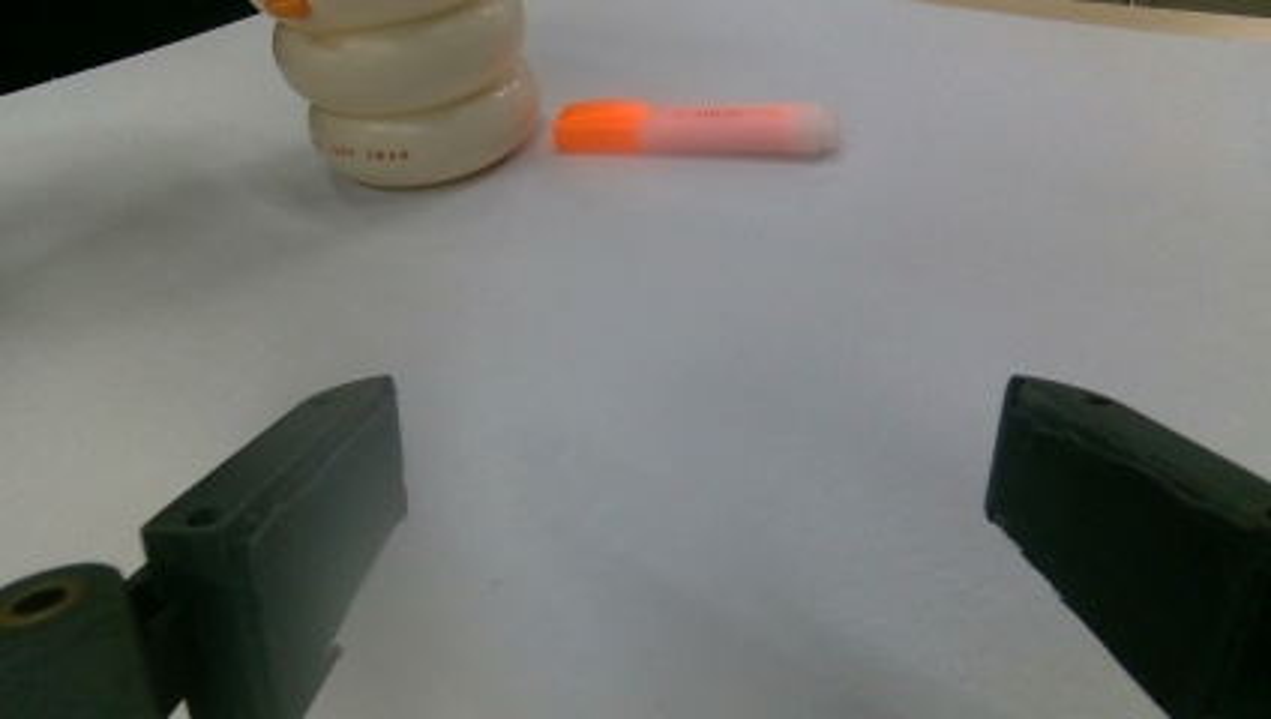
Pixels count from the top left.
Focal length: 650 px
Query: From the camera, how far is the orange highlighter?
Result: Around 268 millimeters
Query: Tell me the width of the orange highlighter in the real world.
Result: Around 20 millimeters
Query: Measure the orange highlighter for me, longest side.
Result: Around 118 millimeters
